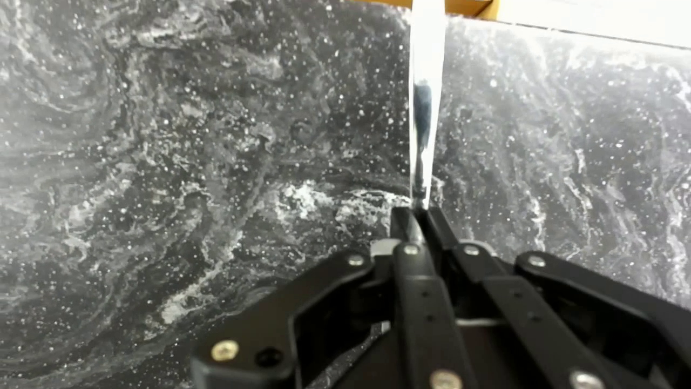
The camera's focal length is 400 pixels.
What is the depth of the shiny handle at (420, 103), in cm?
14.7
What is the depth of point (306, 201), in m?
0.208
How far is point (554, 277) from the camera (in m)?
0.113
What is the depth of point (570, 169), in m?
0.203
